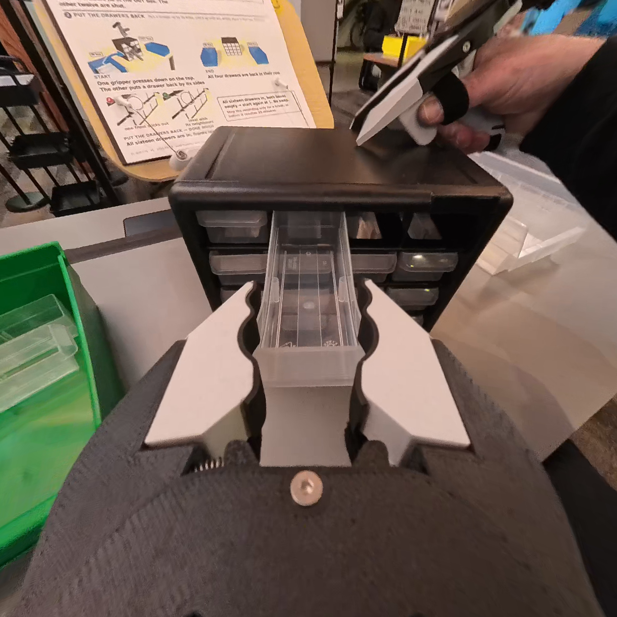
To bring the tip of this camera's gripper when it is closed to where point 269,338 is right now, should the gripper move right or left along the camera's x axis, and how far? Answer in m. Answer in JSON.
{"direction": "left", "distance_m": 0.020}

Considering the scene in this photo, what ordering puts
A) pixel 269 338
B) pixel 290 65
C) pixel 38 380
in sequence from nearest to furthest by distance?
pixel 269 338, pixel 38 380, pixel 290 65

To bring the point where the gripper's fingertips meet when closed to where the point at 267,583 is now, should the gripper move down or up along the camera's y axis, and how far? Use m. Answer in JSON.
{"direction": "down", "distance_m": 0.057}

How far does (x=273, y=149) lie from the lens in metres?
0.24

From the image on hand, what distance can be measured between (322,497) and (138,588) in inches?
1.18

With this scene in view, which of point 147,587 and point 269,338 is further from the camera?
point 269,338

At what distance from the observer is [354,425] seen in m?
0.28

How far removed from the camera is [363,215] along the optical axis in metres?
0.24

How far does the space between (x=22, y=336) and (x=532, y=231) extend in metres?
0.86

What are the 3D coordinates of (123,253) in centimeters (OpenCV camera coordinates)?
(-33.7, -10.0, 47.1)

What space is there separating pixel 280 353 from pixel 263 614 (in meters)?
0.08

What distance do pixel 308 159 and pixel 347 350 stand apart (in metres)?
0.19

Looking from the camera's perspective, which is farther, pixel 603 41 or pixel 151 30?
pixel 151 30

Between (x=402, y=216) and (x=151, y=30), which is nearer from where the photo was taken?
(x=402, y=216)

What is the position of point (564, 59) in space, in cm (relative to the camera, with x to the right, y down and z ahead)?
(21.6, -21.0, 21.8)

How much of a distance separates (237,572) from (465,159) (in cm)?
31.4

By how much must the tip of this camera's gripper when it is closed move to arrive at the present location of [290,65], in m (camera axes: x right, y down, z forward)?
(-0.029, -0.364, 0.253)

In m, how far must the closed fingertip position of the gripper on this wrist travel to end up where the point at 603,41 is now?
0.32

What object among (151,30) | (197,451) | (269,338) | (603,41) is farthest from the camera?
(151,30)

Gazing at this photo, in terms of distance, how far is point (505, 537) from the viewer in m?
0.05

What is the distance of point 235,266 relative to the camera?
9.27 inches

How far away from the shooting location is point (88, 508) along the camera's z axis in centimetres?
5.0

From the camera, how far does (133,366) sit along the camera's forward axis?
1.075ft

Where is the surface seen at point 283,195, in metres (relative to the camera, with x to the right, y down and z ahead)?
(-0.019, -0.083, 0.190)

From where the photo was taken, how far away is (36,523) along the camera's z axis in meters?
0.19

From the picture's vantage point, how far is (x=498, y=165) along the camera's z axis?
56.3 cm
